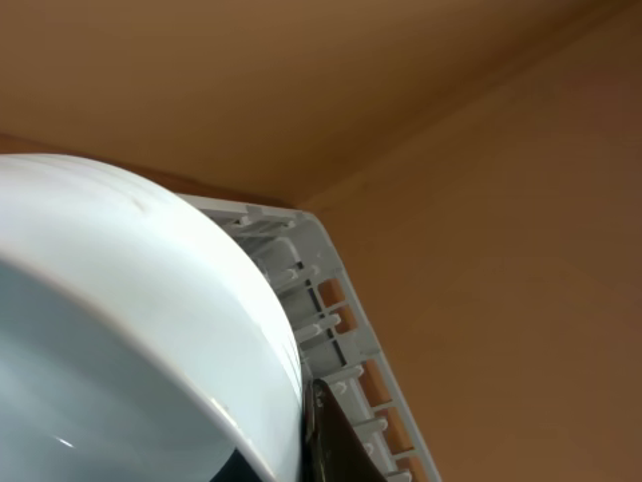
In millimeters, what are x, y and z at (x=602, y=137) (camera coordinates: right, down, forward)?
(356, -132, 565)

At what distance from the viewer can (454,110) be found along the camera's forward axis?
0.622 m

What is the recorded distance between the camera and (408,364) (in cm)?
64.4

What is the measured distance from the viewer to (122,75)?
28.9 cm

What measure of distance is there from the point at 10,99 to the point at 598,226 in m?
0.633

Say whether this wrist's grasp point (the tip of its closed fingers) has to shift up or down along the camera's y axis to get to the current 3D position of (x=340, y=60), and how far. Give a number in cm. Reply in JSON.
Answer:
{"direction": "up", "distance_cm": 20.2}

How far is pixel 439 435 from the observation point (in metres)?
0.625

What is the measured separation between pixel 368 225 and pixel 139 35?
0.458m

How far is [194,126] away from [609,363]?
1.864ft

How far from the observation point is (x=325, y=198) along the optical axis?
2.264 feet

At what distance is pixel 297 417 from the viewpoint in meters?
0.078

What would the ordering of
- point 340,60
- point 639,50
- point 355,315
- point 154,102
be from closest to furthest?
point 154,102 < point 340,60 < point 355,315 < point 639,50

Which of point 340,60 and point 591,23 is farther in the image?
point 591,23

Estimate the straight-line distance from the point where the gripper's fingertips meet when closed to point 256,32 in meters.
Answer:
0.293

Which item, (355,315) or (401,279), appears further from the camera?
(401,279)

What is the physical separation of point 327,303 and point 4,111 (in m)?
0.343

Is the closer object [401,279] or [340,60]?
[340,60]

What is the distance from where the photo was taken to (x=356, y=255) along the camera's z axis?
676 millimetres

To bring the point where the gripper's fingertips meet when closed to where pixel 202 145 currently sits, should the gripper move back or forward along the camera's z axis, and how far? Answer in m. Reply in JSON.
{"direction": "forward", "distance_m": 0.327}

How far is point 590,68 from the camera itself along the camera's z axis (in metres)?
0.573

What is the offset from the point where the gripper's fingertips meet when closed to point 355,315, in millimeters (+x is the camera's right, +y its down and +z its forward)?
(42, 47, 384)

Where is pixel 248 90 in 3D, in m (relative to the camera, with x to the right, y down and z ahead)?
(-0.064, -0.132, 0.376)

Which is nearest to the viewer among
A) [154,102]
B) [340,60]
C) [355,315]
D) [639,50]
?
[154,102]

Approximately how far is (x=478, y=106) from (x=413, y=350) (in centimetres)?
35.9

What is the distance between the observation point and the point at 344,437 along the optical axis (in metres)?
0.066

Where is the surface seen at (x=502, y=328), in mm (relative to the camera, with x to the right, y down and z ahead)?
(247, 120, 605)

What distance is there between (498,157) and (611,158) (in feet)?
0.431
